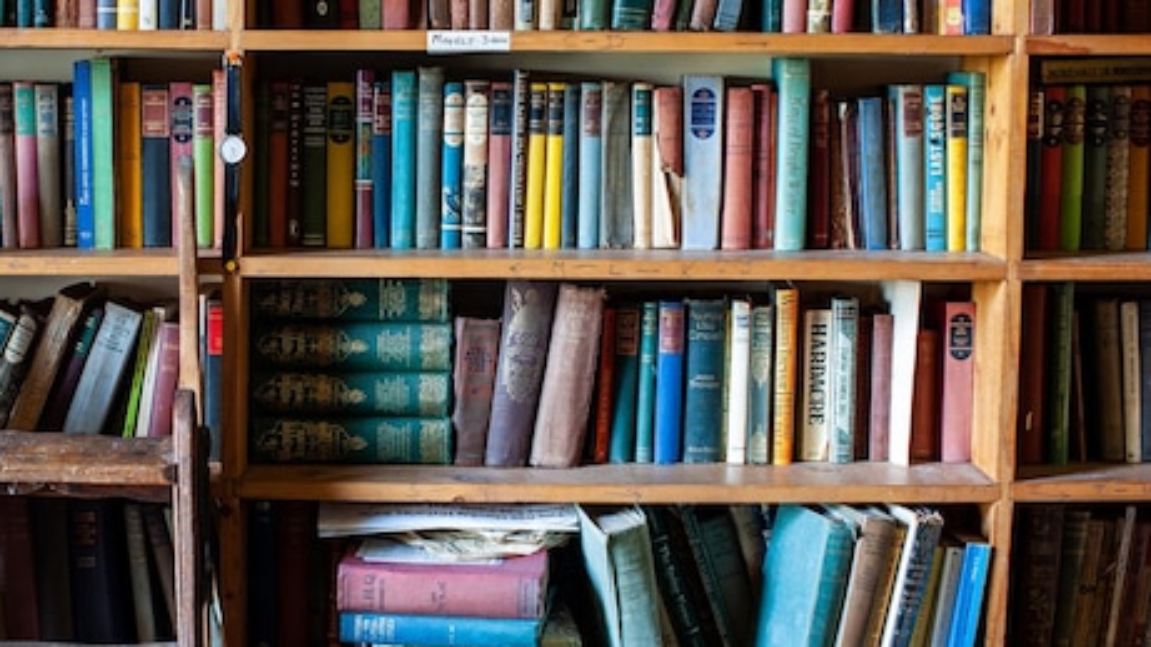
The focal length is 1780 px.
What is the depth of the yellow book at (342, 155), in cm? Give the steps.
Endpoints: (340, 82), (340, 249)
True size ≈ 24.9 cm
Size in the image = 249 - 82 = 167 px
Distance = focal length × true size / size in the image = 1780 × 24.9 / 167 = 265.4 cm
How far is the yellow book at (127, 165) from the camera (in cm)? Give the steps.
Endpoints: (129, 82), (130, 249)
True size ≈ 24.8 cm
Size in the image = √((130 - 129)² + (249 - 82)²) = 167 px
Distance = focal length × true size / size in the image = 1780 × 24.8 / 167 = 264.3 cm
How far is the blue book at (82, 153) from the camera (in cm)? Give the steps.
Endpoints: (80, 60), (84, 249)
True size ≈ 27.9 cm
Size in the image = √((84 - 80)² + (249 - 60)²) = 189 px
Distance = focal length × true size / size in the image = 1780 × 27.9 / 189 = 262.8 cm
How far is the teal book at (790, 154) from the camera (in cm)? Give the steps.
Endpoints: (791, 57), (791, 252)
True size ≈ 28.8 cm
Size in the image = 252 - 57 = 195 px
Distance = focal length × true size / size in the image = 1780 × 28.8 / 195 = 262.9 cm
